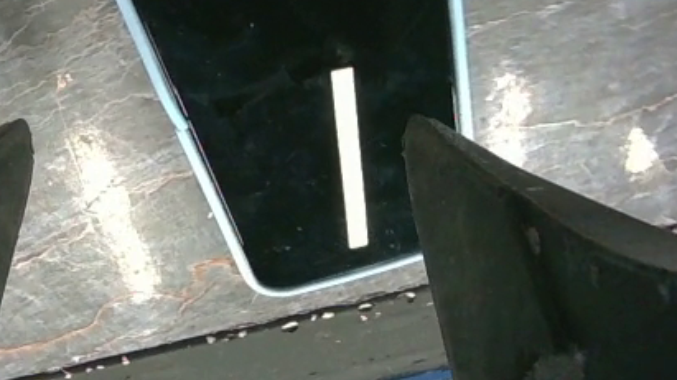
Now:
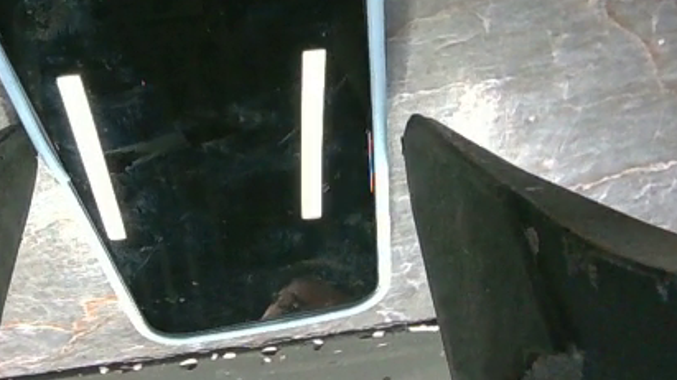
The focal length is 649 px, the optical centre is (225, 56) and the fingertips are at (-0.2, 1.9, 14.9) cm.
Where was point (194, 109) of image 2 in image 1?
[297, 47]
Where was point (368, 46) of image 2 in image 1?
out of view
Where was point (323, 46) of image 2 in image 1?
out of view
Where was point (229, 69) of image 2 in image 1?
[327, 5]
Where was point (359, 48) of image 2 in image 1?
out of view
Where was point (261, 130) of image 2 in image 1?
[355, 62]
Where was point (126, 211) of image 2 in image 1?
[236, 156]
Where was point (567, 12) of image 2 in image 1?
out of view
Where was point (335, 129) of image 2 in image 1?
[420, 54]
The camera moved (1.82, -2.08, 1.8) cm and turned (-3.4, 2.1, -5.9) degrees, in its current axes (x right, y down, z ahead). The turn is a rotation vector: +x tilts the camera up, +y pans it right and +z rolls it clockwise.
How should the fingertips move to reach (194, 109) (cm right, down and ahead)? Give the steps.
Match in image 1: (297, 47)
Lens distortion: small
Without the rotation = (297, 47) rotated by (3.4, -2.1, 5.9) degrees = (276, 15)
Parallax in y = 15 − 109 = -94 px
Pixels from centre = 15 − 56 = -41 px
Depth = (focal length × move down − pixels from centre × move ahead) ÷ parallax = (649 × (-2.08) − (-41) × 1.8) ÷ (-94) = (-1349.92 − (-73.8)) ÷ (-94) = -1276.12 ÷ (-94) = 13.6 cm
Right of the camera = (x − centre x) × depth ÷ focal length = (194 − 225) × 13.6 ÷ 649 = -0.6 cm
Down from the camera = (y − centre y) × depth ÷ focal length = (109 − 56) × 13.6 ÷ 649 = 1.1 cm
Offset = (right, down, depth) − fingertips = (-0.6, 1.1, 13.6) − (-0.2, 1.9, 14.9) = (-0.4, -0.8, -1.3) cm
Between the fingers? maybe
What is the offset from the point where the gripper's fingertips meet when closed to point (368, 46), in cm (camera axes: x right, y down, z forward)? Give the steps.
Match in image 1: out of view, so can't triangulate
Estimated depth ≈ 13.1 cm
Right of the camera = (x − centre x) × depth ÷ focal length = (368 − 225) × 13.1 ÷ 649 = 2.9 cm
Down from the camera = (y − centre y) × depth ÷ focal length = (46 − 56) × 13.1 ÷ 649 = -0.2 cm
Offset = (right, down, depth) − fingertips = (2.9, -0.2, 13.1) − (-0.2, 1.9, 14.9) = (3.1, -2.1, -1.8) cm
Between the fingers? no
